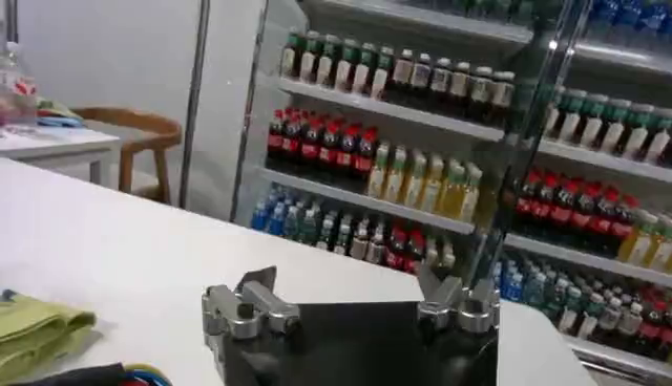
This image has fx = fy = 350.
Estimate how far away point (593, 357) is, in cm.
129.9
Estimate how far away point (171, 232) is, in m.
0.593
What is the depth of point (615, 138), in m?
1.206
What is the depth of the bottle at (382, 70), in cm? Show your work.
Physical span ≈ 19.2 cm
Edge pixels: (376, 99), (388, 46)
Apparent span = √((388 - 376)² + (99 - 46)²) = 54 px
Depth = focal length × physical span / apparent span = 350 × 19.2 / 54 = 124.4 cm
